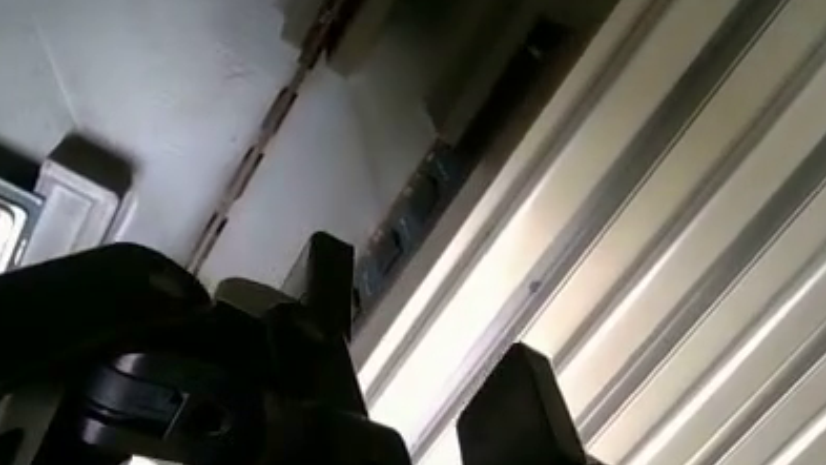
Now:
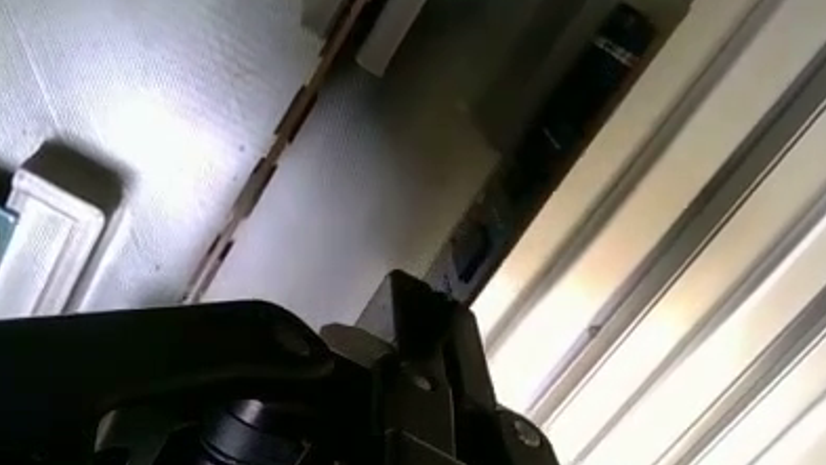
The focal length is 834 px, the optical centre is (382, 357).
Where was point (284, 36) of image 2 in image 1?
[268, 46]
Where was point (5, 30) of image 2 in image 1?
[33, 42]
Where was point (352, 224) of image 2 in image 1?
[327, 202]
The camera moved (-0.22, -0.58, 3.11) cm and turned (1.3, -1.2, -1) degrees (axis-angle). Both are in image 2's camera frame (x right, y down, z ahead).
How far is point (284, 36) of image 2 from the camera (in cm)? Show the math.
In image 1: (268, 46)
Lens distortion: small
Corrected for the turn = (268, 46) rotated by (-1.3, 1.2, 1) degrees = (292, 66)
Parallax in y = 66 - 36 = 30 px
Pixels from centre = 66 - 357 = -291 px
Depth = (focal length * move down - pixels from centre * move ahead) / parallax = (834 * (-0.58) - (-291) * 3.11) / 30 = (-483.72 - (-905.01)) / 30 = 421.29 / 30 = 14.0 cm
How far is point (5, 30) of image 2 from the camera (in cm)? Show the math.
In image 1: (33, 42)
Lens distortion: small
Corrected for the turn = (33, 42) rotated by (-1.3, 1.2, 1) degrees = (61, 60)
Parallax in x = 61 - 5 = 56 px
Pixels from centre = 61 - 382 = -321 px
Depth = (focal length * move right - pixels from centre * move ahead) / parallax = (834 * (-0.22) - (-321) * 3.11) / 56 = (-183.48 - (-998.31)) / 56 = 814.83 / 56 = 14.6 cm
